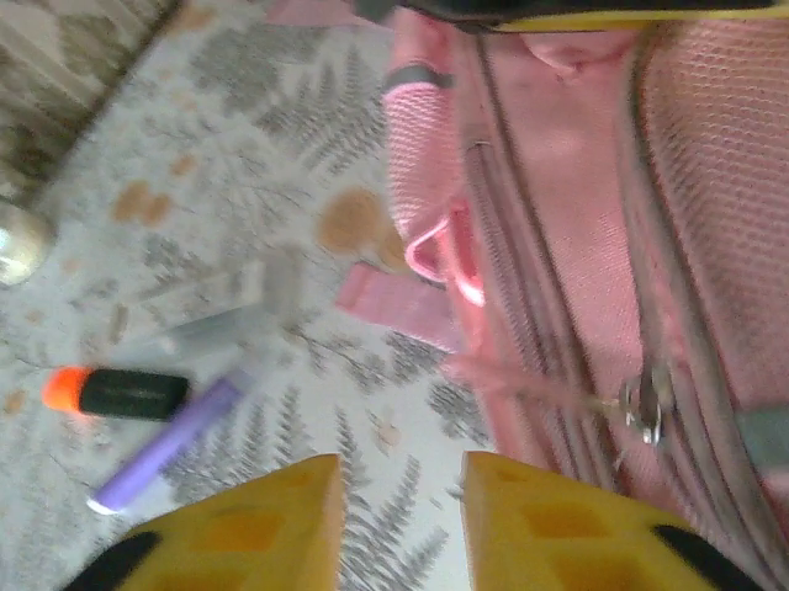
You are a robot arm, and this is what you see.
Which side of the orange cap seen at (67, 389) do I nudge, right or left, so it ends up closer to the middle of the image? left
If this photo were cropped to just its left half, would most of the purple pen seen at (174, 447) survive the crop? yes
